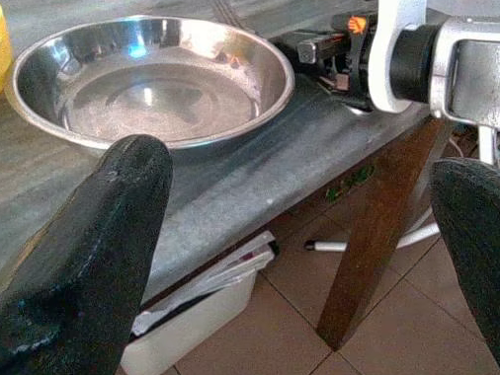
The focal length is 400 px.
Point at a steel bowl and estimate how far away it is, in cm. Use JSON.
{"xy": [153, 86], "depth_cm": 26.8}
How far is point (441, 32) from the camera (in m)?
0.22
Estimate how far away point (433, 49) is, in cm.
22.6
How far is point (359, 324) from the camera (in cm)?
90.2
